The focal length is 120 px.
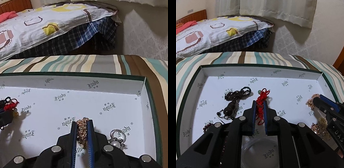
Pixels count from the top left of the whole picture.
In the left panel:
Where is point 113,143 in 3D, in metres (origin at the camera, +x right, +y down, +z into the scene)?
(0.031, 0.063, 0.116)

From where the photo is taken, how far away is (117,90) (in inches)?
7.11

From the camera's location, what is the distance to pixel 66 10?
2.273 ft

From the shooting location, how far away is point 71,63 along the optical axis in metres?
0.268

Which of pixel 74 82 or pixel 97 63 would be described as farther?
pixel 97 63

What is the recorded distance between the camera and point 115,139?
12.4 centimetres

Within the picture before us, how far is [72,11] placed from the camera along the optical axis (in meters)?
0.666

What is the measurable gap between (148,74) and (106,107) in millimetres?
108

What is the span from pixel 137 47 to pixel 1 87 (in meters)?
0.799

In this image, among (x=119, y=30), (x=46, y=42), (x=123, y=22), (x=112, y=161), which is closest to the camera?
(x=112, y=161)

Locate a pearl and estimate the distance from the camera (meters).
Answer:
[116, 139], 0.124 meters

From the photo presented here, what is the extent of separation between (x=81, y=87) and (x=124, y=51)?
30.98 inches

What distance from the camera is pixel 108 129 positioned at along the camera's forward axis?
0.141 m

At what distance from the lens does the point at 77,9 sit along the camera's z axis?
694 millimetres

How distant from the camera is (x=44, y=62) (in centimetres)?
28.7

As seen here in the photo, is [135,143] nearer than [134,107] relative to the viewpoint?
Yes

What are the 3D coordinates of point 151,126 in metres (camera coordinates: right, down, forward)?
(0.076, 0.045, 0.115)

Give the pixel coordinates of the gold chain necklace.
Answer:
[82, 128]

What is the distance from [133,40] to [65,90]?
2.384ft
